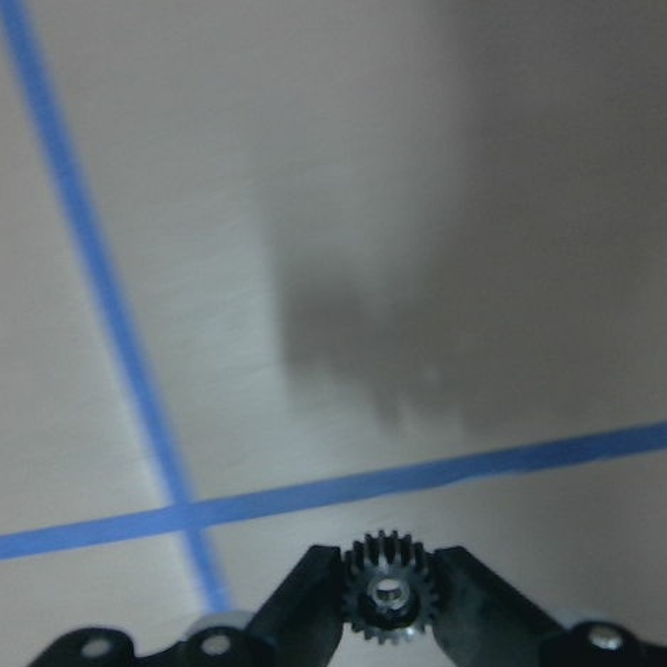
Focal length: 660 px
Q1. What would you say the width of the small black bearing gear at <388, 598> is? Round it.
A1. 2 cm wide.

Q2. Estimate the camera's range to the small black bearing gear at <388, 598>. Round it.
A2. The camera is 14 cm from the small black bearing gear at <388, 598>.

